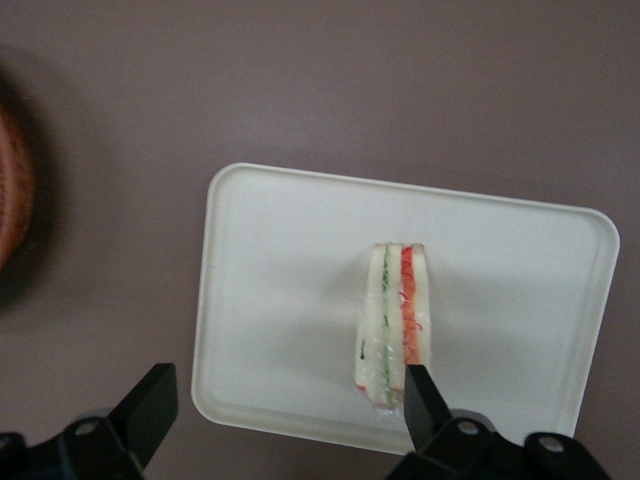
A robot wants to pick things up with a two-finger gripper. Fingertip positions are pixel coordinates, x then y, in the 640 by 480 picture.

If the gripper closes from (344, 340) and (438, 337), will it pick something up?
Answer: Yes

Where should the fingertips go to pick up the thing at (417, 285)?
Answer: [[346, 321], [439, 327]]

